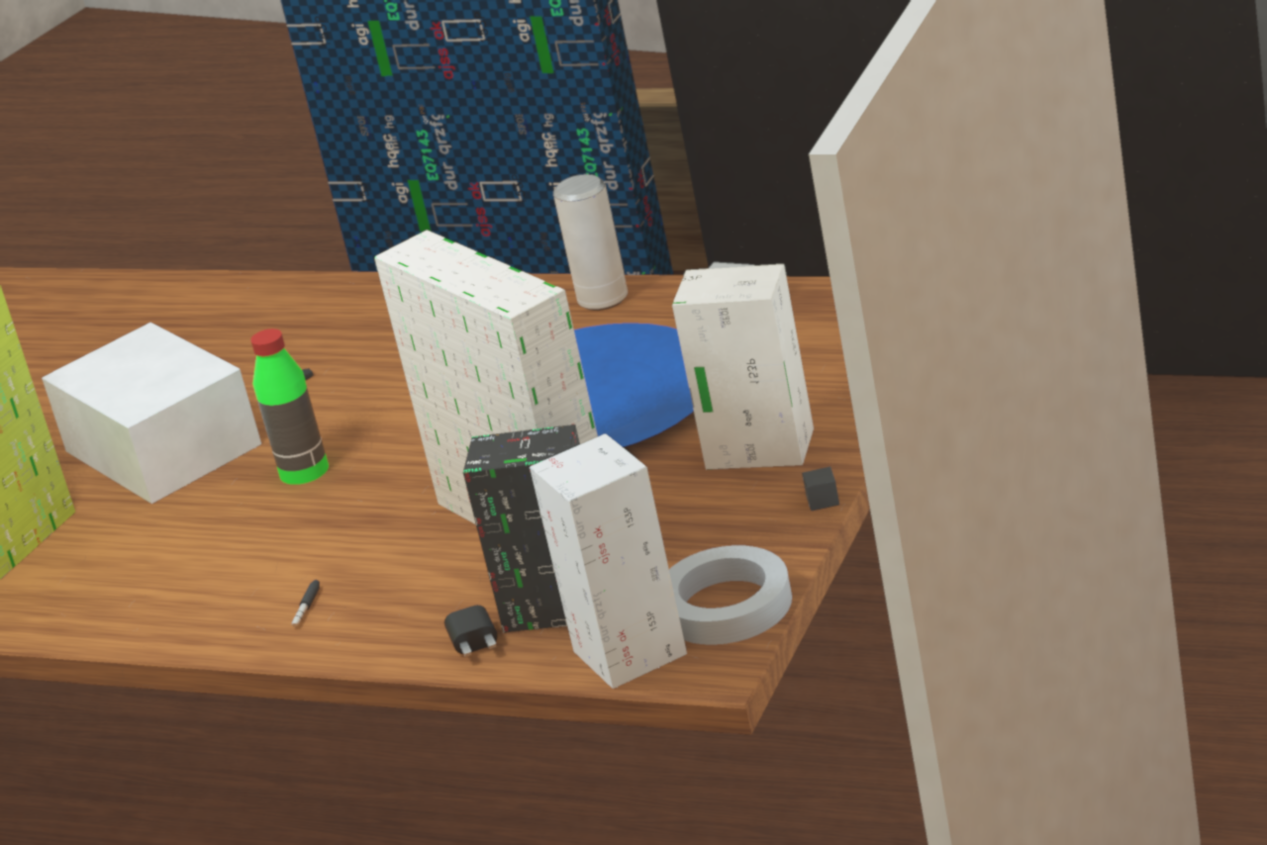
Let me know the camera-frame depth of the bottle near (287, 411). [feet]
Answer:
Roughly 9.3 feet.
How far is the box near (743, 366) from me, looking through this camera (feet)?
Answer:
It's roughly 8.8 feet from the lens.
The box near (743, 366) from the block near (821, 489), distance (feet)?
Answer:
Close to 0.4 feet.
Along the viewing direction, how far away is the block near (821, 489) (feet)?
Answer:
8.7 feet from the camera.
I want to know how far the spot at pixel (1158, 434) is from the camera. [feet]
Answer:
The camera is 13.1 feet from the spot at pixel (1158, 434).
